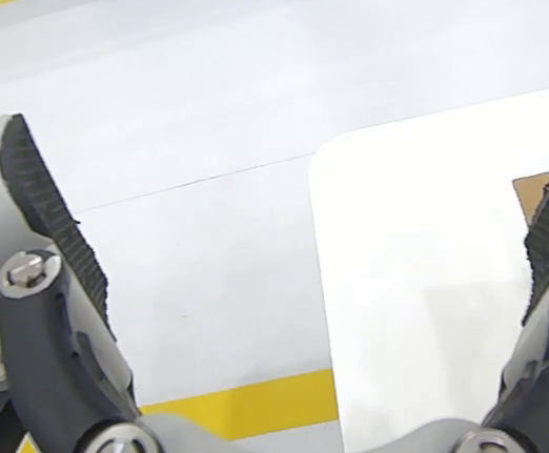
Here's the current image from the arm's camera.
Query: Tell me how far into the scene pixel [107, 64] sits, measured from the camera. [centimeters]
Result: 205
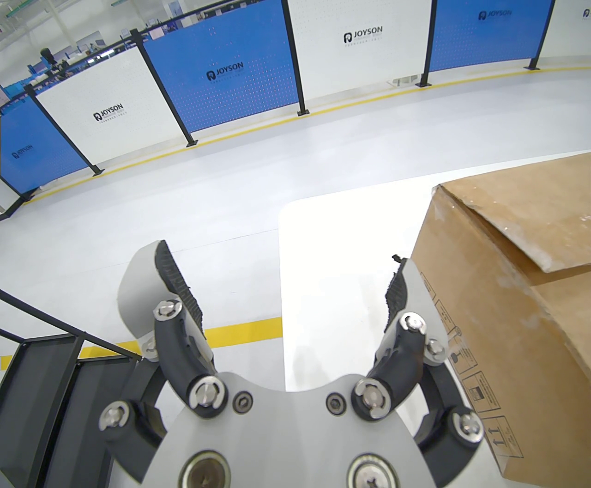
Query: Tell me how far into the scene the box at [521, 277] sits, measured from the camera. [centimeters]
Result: 14
